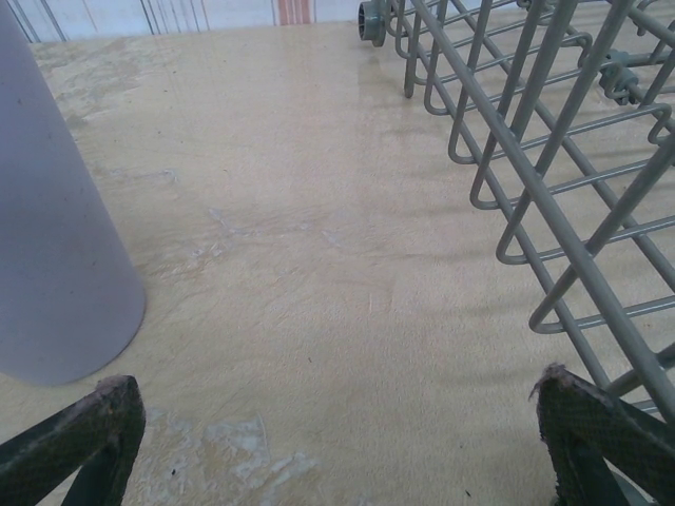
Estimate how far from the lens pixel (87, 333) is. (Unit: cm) 15.0
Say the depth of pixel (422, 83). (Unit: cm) 29.7
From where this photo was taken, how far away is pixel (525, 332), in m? 0.173
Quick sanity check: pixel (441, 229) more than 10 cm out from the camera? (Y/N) Y
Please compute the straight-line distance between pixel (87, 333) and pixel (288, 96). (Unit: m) 0.210
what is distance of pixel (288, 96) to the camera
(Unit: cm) 29.4
